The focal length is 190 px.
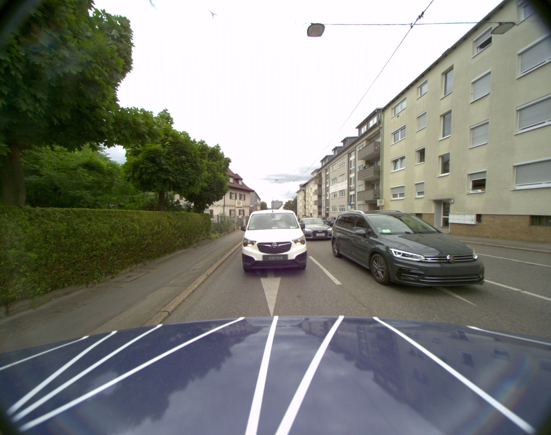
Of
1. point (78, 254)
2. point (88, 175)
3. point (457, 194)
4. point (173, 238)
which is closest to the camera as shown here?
point (78, 254)

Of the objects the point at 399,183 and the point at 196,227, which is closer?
the point at 196,227

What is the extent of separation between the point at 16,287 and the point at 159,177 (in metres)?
4.45

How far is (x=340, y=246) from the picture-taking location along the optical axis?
20.9ft

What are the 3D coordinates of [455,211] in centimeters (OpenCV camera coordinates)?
(1257, -59, 1361)

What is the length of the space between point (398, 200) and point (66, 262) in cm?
2287

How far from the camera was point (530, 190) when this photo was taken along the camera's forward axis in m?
9.76

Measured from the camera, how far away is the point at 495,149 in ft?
36.4

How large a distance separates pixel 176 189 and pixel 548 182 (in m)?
16.6

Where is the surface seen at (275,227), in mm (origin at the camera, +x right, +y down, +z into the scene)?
(-40, 306, 7464)

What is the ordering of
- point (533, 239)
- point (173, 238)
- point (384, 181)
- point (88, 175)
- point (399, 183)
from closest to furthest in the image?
point (173, 238), point (88, 175), point (533, 239), point (399, 183), point (384, 181)

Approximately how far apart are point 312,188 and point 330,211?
20398mm

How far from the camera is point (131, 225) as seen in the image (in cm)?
515

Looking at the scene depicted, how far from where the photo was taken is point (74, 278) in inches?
143

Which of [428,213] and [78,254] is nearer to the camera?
[78,254]

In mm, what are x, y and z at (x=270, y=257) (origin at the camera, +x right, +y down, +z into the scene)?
(-157, 907, 4690)

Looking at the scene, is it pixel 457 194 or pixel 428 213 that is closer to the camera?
pixel 457 194

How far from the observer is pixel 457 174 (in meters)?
13.4

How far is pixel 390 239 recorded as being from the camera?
4.42 m

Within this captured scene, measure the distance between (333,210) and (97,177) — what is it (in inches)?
1435

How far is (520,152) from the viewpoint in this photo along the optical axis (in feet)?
32.8

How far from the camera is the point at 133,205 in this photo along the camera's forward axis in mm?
11905

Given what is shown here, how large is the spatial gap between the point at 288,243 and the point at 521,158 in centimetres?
1391
